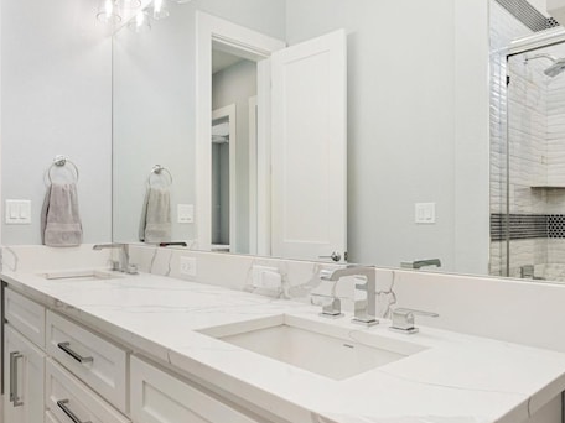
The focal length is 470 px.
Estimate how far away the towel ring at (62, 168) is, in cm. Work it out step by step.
Edges: (46, 172), (79, 172)
True size ≈ 16.1 cm
Apparent size = 79 - 46 = 33 px
Depth = focal length · true size / apparent size = 470 · 16.1 / 33 = 229.3 cm
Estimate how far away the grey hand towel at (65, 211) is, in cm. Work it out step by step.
Edges: (62, 182), (62, 247)
True size ≈ 30.7 cm
Apparent size = 247 - 182 = 65 px
Depth = focal length · true size / apparent size = 470 · 30.7 / 65 = 222.0 cm
